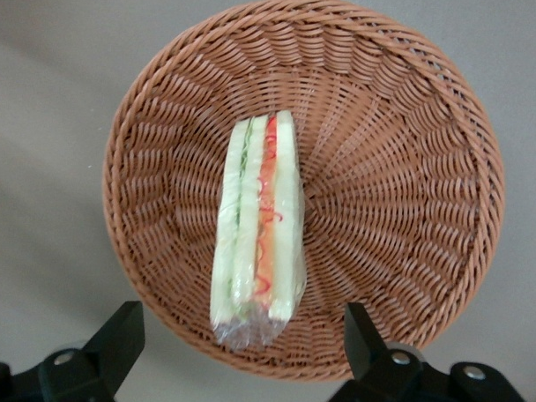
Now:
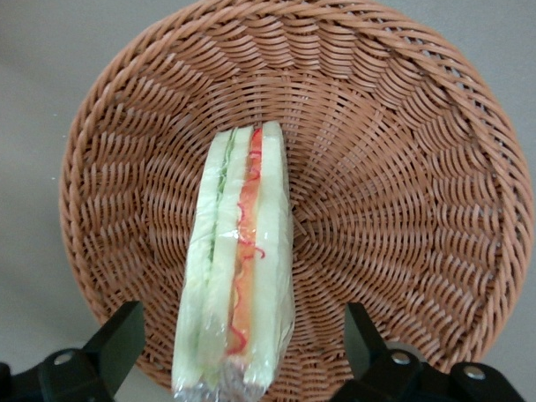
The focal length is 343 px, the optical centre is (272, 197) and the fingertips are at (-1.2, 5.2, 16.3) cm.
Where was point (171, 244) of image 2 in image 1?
[195, 221]
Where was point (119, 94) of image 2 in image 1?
[155, 90]
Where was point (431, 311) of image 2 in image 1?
[423, 273]
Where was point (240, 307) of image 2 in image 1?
[263, 259]
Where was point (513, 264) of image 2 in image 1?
[489, 226]
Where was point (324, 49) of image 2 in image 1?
[328, 49]
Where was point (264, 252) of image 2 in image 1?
[282, 216]
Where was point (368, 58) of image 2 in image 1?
[364, 56]
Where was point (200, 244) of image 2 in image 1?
[228, 211]
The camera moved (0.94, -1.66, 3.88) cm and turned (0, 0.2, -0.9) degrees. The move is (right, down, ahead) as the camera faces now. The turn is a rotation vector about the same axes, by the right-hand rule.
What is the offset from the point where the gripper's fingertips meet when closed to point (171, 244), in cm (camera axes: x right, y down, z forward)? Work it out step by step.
In image 1: (195, 221)
Lens distortion: small
Without the rotation = (195, 221) rotated by (0, -0.2, 0.9) degrees = (193, 220)
Shift in y = 220 - 244 = -24 px
Pixels from centre = 220 - 197 = 23 px
Depth = (focal length * move down - pixels from centre * move ahead) / shift = (343 * (-1.66) - 23 * 3.88) / (-24) = (-569.38 - 89.24) / (-24) = -658.62 / (-24) = 27.4 cm
Right of the camera = (x - centre x) * depth / focal length = (171 - 272) * 27.4 / 343 = -8.1 cm
Down from the camera = (y - centre y) * depth / focal length = (244 - 197) * 27.4 / 343 = 3.8 cm
From the fingertips = (right, down, depth) - fingertips = (-8.1, 3.8, 27.4) - (-1.2, 5.2, 16.3) = (-6.9, -1.4, 11.1) cm
Between the fingers? no
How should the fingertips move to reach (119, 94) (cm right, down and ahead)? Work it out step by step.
In image 1: (155, 90)
Lens distortion: small
Without the rotation = (155, 90) rotated by (0, -0.2, 0.9) degrees = (155, 88)
Shift in x = 155 - 119 = 36 px
Pixels from centre = 155 - 272 = -117 px
Depth = (focal length * move right - pixels from centre * move ahead) / shift = (343 * 0.94 - (-117) * 3.88) / 36 = (322.42 - (-453.96)) / 36 = 776.38 / 36 = 21.6 cm
Right of the camera = (x - centre x) * depth / focal length = (119 - 272) * 21.6 / 343 = -9.6 cm
Down from the camera = (y - centre y) * depth / focal length = (94 - 197) * 21.6 / 343 = -6.5 cm
From the fingertips = (right, down, depth) - fingertips = (-9.6, -6.5, 21.6) - (-1.2, 5.2, 16.3) = (-8.4, -11.7, 5.3) cm
Between the fingers? no
